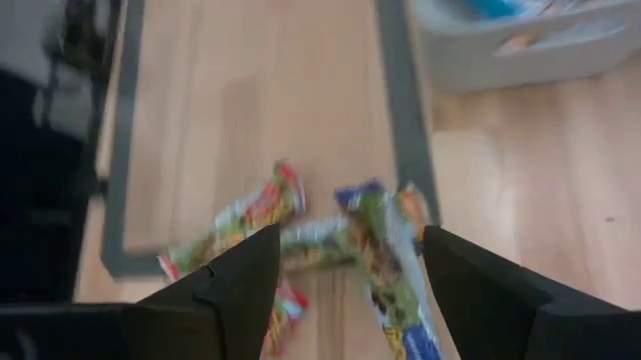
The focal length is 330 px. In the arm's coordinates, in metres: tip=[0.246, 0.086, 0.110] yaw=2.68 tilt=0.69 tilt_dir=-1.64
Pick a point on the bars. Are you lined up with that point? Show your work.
Bars: at (387, 276)
Spot straight below the gripper: (385, 252)
Gap right in the picture: about -0.001 m
Gap up in the picture: about -0.015 m
Picture right, in the arm's axes = (cos(yaw), sin(yaw)) = (cos(2.68), sin(2.68)) = (-0.895, 0.445)
Picture up, in the arm's axes = (-sin(yaw), cos(yaw)) = (-0.445, -0.895)
Move = gap right * picture right + gap up * picture up = -0.001 * (-0.895, 0.445) + (-0.015) * (-0.445, -0.895) = (0.008, 0.013) m
Goal = tip + move = (0.246, 0.086) + (0.008, 0.013) = (0.254, 0.099) m
Distance to move = sqrt(0.008^2 + 0.013^2) = 0.015 m
Lined up (within 0.02 m)? 0.015 < 0.02, so yes
